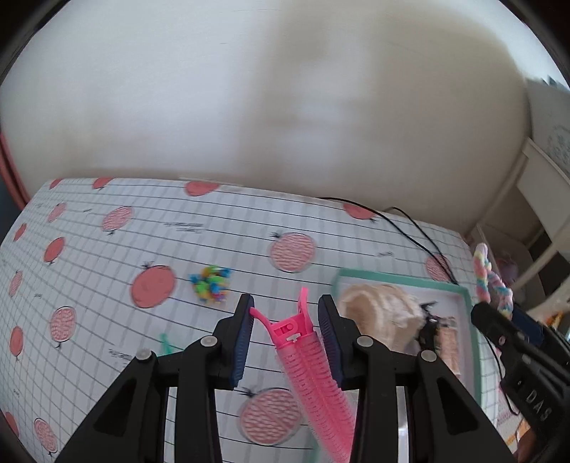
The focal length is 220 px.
> In this picture, how far from the camera is the pink hair-roller clip at <312, 370>? Answer in a sentence.
The pink hair-roller clip at <312, 370> has a depth from the camera of 10.1 centimeters.
> Out of the green hair clip at <166, 344> and the pomegranate-print tablecloth at <107, 278>, which is closer in? Answer in a sentence.
The nearer to the camera, of the green hair clip at <166, 344> and the pomegranate-print tablecloth at <107, 278>, is the green hair clip.
> What distance separates the surface at <460, 290> from the camera? Answer in a sentence.
The depth at the surface at <460, 290> is 25.8 centimeters.
> Please tell me the depth of the surface at <423, 354> as seen from the camera. Answer in a sentence.
Relative to the camera, the surface at <423, 354> sits at a depth of 6.1 centimeters.
> Tell which is farther away: the surface at <328, 93> or the surface at <258, 368>. Answer in a sentence.
Of the surface at <328, 93> and the surface at <258, 368>, the one sitting further away is the surface at <328, 93>.
